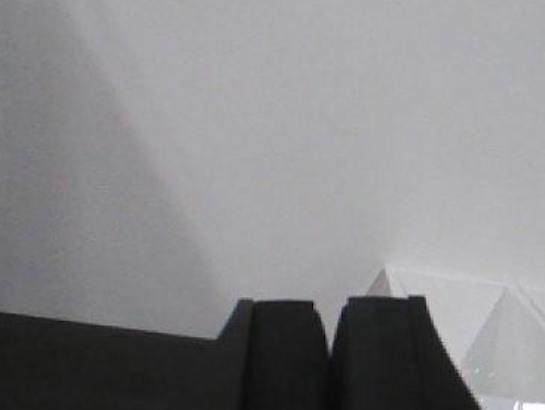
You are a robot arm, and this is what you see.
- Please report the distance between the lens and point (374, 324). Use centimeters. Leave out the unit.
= 10.5
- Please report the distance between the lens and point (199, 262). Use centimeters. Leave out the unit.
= 87.8
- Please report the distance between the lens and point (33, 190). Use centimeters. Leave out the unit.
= 87.7
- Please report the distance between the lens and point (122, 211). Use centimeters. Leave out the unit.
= 87.4
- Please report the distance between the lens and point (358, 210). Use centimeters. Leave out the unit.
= 85.4
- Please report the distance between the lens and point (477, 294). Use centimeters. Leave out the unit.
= 85.0
